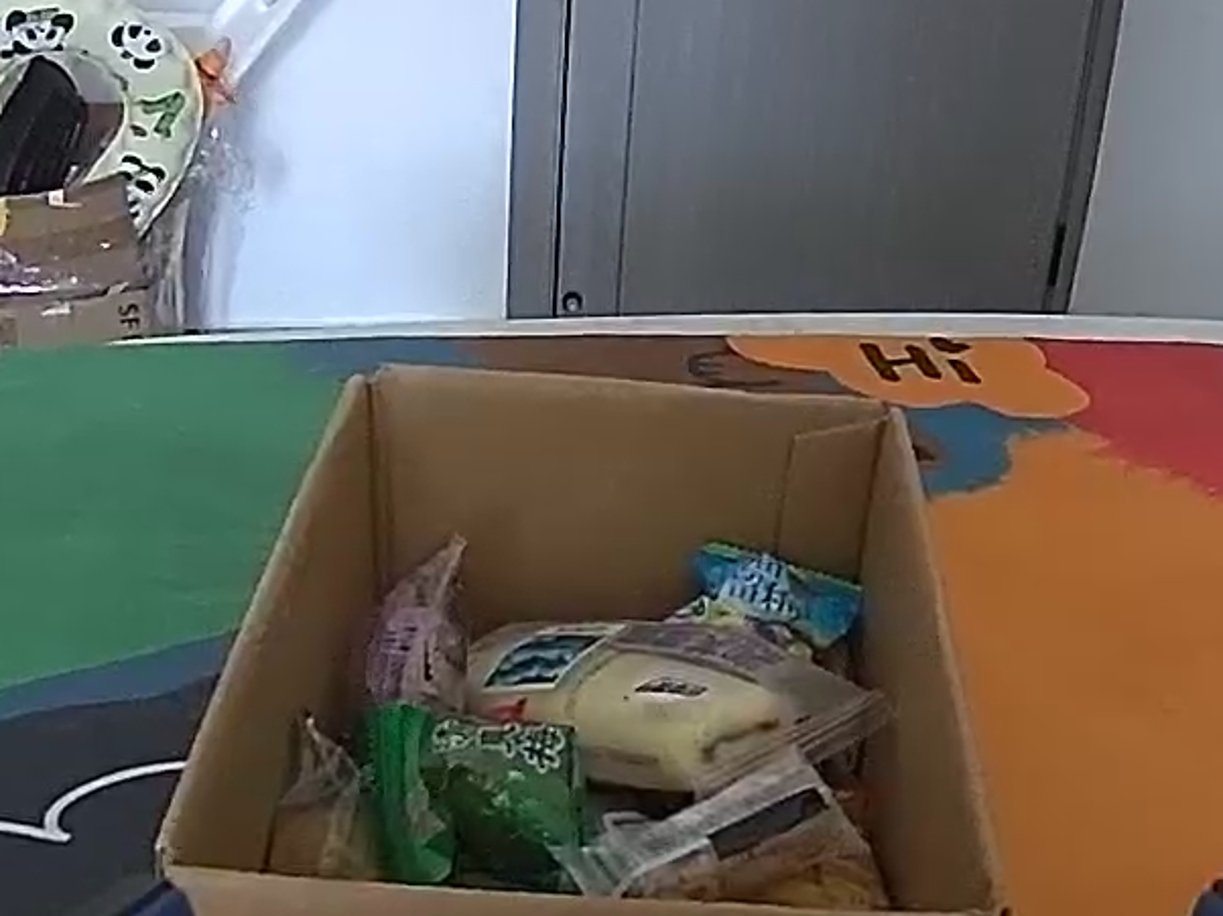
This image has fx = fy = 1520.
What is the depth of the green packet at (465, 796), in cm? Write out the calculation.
Real span: about 4.8 cm
Opposite edges: (373, 792), (584, 802)
Span in pixels = sqrt((584 - 373)^2 + (802 - 792)^2) = 211 px
Depth = focal length * real span / span in pixels = 1520 * 4.8 / 211 = 34.6 cm
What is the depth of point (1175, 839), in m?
0.425
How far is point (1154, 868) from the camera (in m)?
0.415
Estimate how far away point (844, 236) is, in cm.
221.9
